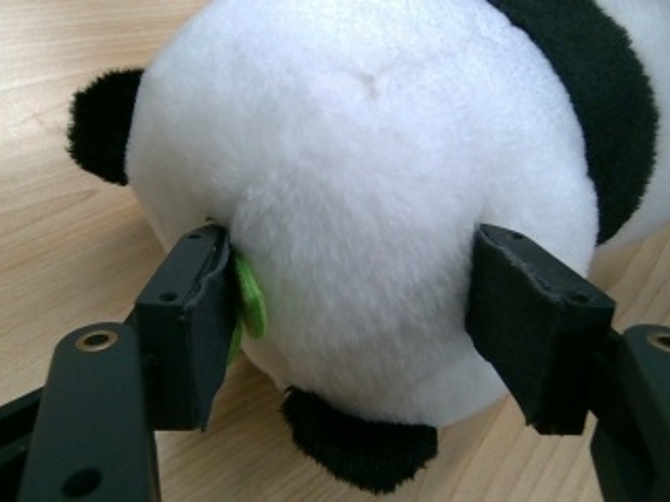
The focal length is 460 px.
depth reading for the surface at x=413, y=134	9.8 cm
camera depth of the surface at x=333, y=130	9.6 cm
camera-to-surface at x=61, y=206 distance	16.4 cm
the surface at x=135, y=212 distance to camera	17.4 cm
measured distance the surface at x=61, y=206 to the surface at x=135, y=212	2.6 cm
